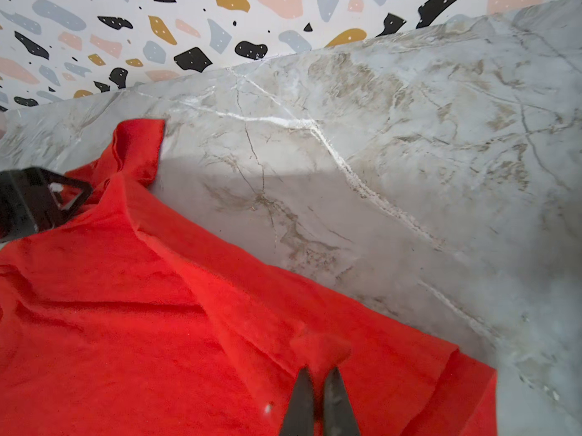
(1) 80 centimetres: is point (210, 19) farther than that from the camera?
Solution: nope
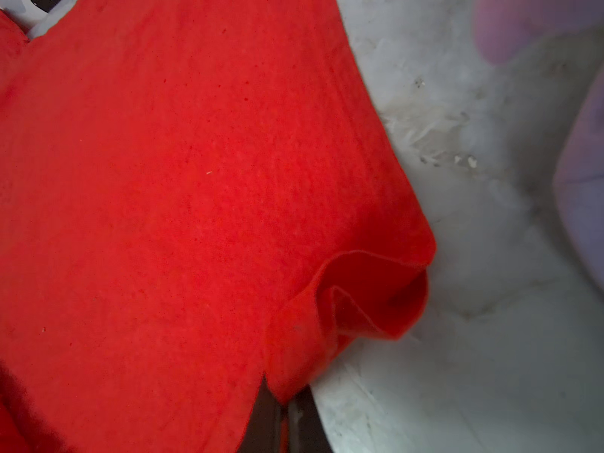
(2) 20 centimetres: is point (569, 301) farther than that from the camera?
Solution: nope
